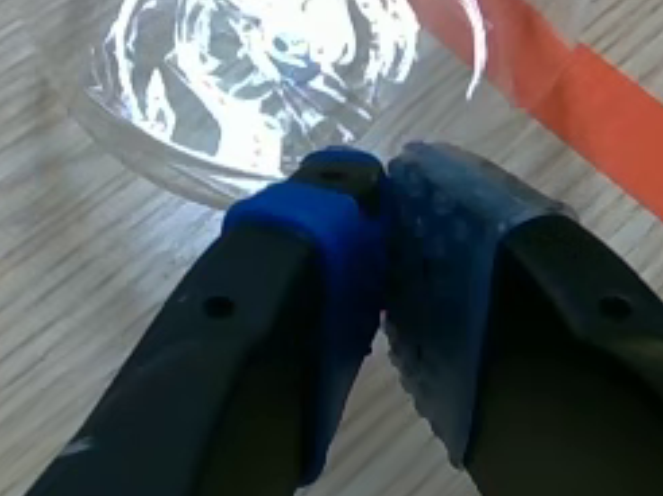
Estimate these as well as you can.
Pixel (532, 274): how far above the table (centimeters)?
7 cm
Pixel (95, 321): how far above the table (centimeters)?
0 cm
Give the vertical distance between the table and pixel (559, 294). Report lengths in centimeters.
7 cm
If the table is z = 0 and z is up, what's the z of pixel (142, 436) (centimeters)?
8 cm
